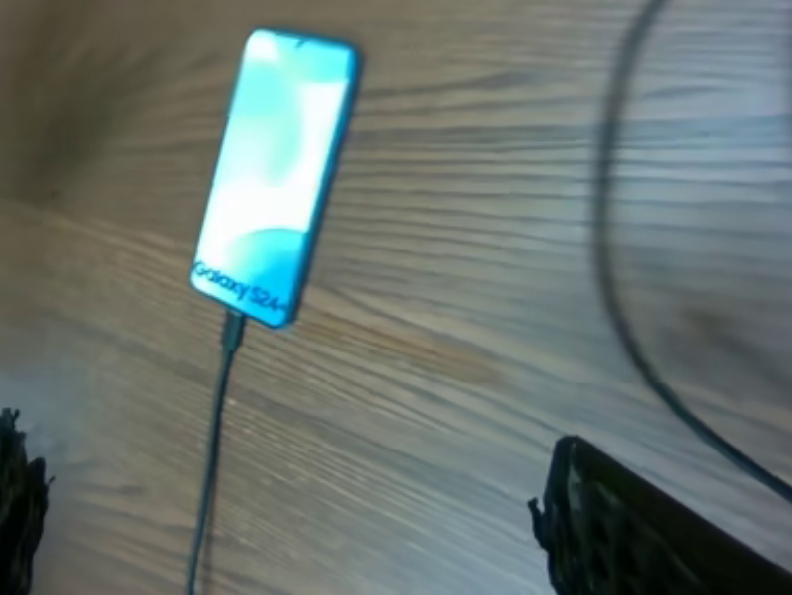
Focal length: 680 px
Would the hand remain short of the phone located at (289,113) following a 12 centimeters forward move along its axis?
Answer: Yes
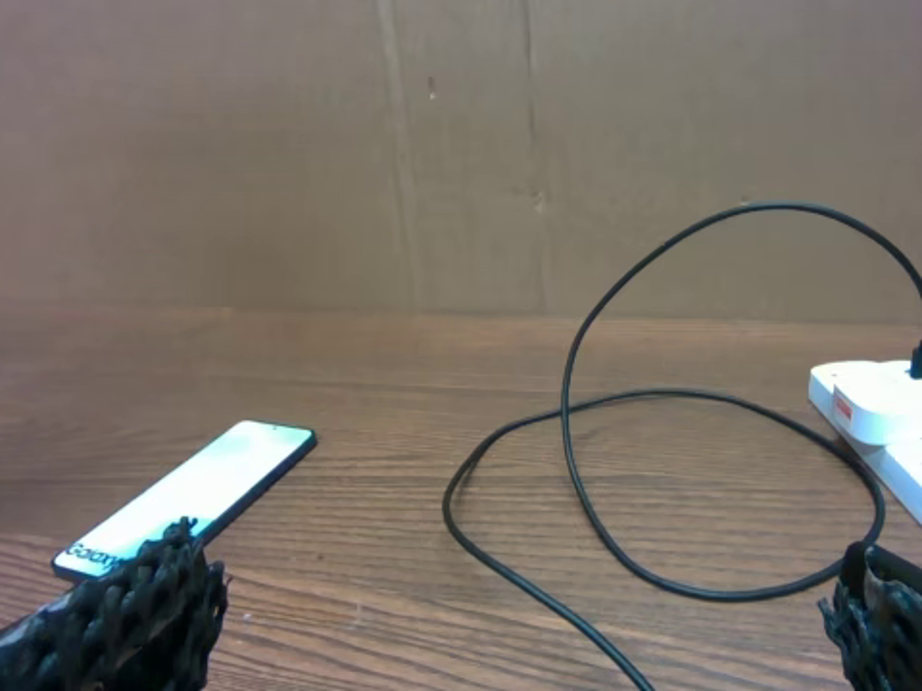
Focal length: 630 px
Would the hand remain short of the phone following a 70 centimeters forward move along its axis?
Answer: No
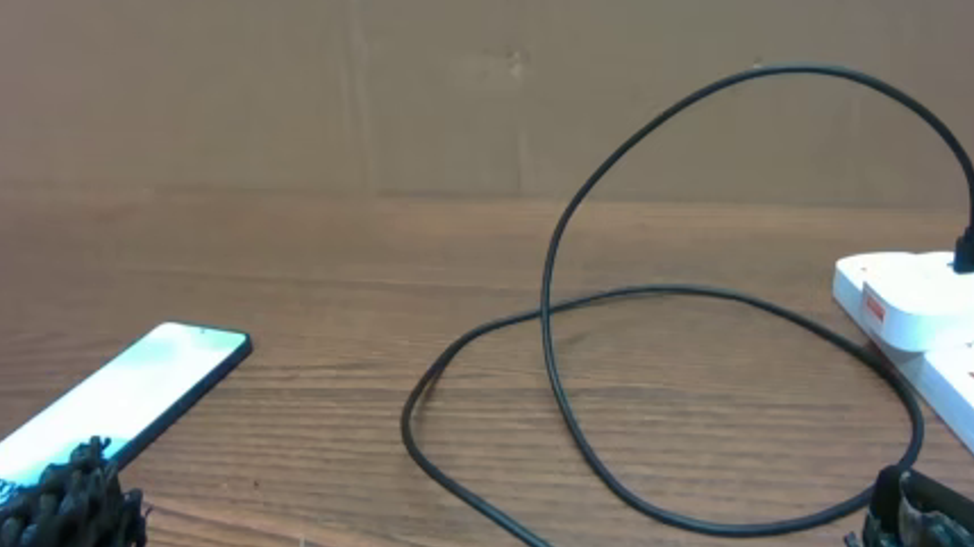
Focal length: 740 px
Would the hand remain short of the phone following a 48 centimeters forward move along its axis?
Answer: No
